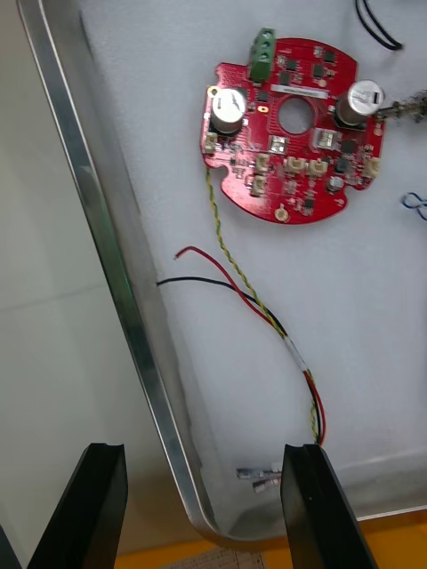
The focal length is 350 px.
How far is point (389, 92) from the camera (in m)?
0.177
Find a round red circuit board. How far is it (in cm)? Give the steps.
Pixel: (316, 74)
Edge pixels: (266, 81), (328, 216)
Apparent size = sqrt((328 - 266)^2 + (216 - 81)^2) = 149 px
Physical size: about 7.3 cm
Depth = focal length * physical size / apparent size = 350 * 7.3 / 149 = 17.1 cm
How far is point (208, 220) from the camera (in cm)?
19.4
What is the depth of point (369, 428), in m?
0.222
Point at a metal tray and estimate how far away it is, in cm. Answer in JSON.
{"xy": [75, 87], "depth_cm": 16.6}
